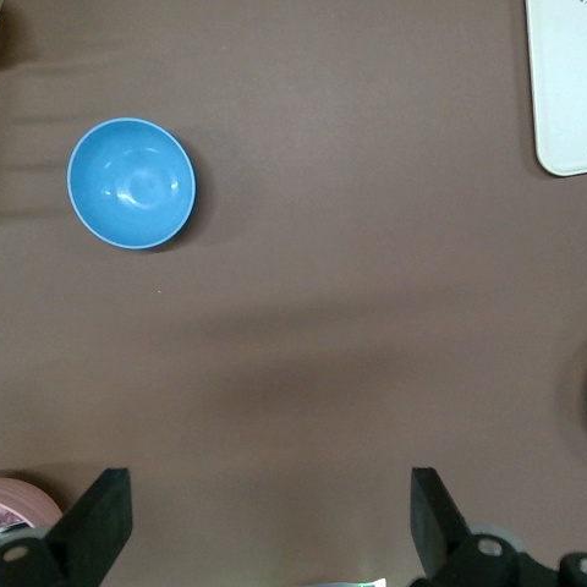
Q1. i wonder if the blue bowl is wider than 7 centimetres
Reply YES or NO.
A1. YES.

Q2. How far back from the lens is the blue bowl?
A2. 53.7 centimetres.

